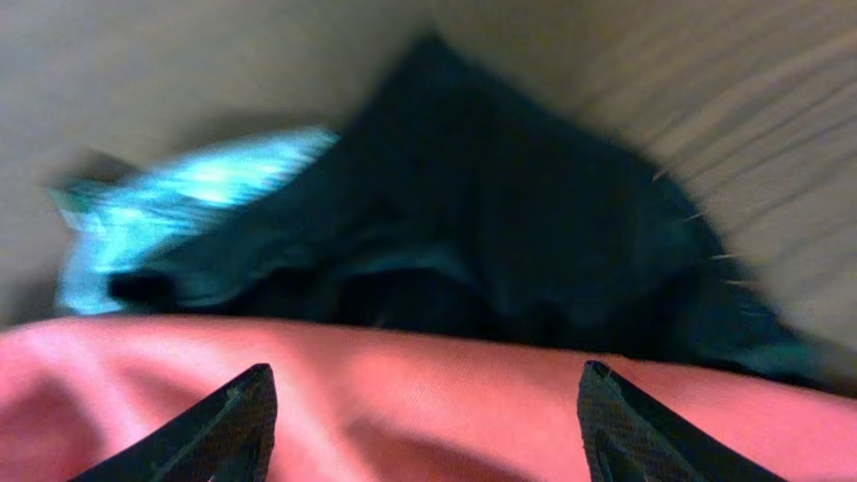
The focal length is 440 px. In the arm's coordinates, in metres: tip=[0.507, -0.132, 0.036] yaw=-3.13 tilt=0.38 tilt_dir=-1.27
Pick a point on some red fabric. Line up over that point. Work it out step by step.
Red fabric: pixel (411, 407)
Spot straight below the gripper: (427, 384)
Offset right in the picture ≈ -0.004 m
Offset up in the picture ≈ -0.006 m
Picture right, in the arm's axes = (cos(yaw), sin(yaw)) = (cos(-3.13), sin(-3.13)) = (-1.000, -0.012)
Picture up, in the arm's axes = (-sin(yaw), cos(yaw)) = (0.012, -1.000)
Move = offset right × picture right + offset up × picture up = -0.004 × (-1.000, -0.012) + (-0.006) × (0.012, -1.000) = (0.004, 0.006) m
New position = tip + move = (0.507, -0.132) + (0.004, 0.006) = (0.511, -0.126) m
Length of the move = √(0.004² + 0.006²) = 0.007 m
Lined up before the move (within 0.02 m)? 0.007 < 0.02, so yes
